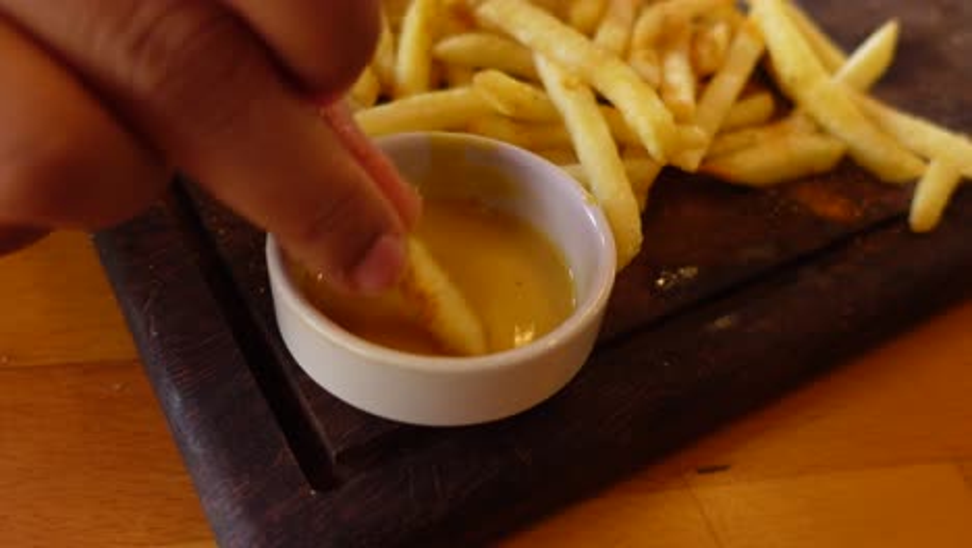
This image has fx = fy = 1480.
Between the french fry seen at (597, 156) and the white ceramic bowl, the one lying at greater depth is the french fry.
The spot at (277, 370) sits 29 cm from the camera.
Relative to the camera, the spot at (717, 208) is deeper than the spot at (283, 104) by 14 cm.
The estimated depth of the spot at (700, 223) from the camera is 33 cm.
